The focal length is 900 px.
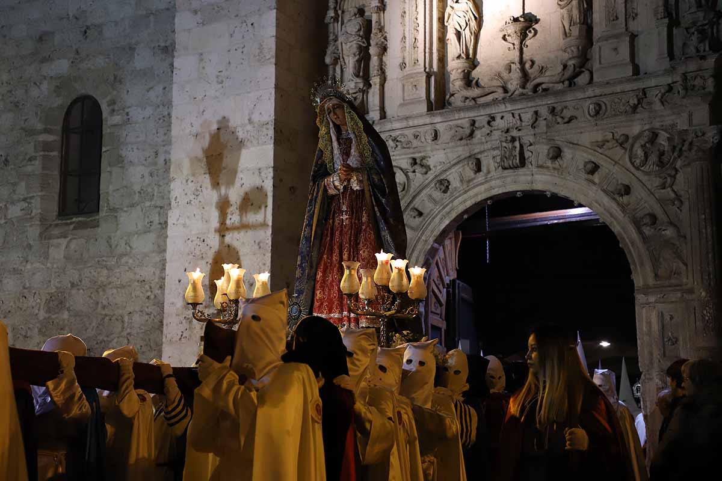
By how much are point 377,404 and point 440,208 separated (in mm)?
4888

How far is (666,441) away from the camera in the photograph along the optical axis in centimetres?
406

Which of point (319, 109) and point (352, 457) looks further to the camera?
point (319, 109)

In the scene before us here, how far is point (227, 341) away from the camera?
3.44 m

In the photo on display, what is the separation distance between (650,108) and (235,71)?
407 cm

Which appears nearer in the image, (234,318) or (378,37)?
(234,318)

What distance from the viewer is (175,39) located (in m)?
10.1

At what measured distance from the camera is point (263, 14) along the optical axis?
906 cm

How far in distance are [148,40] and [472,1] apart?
164 inches

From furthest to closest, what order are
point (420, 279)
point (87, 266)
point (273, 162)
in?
1. point (87, 266)
2. point (273, 162)
3. point (420, 279)

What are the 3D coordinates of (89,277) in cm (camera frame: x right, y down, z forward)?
(-328, 45, 1082)

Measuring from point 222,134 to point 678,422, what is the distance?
6116 millimetres

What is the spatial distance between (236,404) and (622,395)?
6547 mm

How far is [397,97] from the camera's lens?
29.9 ft

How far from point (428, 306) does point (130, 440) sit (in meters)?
5.69

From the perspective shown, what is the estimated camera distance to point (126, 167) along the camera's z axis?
10.8 meters

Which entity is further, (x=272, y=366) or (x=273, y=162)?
(x=273, y=162)

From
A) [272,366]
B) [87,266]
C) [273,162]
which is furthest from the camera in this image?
[87,266]

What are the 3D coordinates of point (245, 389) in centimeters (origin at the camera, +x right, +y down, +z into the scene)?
(-42, 54, 327)

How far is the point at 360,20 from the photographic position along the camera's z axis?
9328mm

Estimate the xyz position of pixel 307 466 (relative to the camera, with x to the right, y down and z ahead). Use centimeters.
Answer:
(-20, 86, 339)

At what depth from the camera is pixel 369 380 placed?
4195 mm

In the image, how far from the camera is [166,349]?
29.8ft
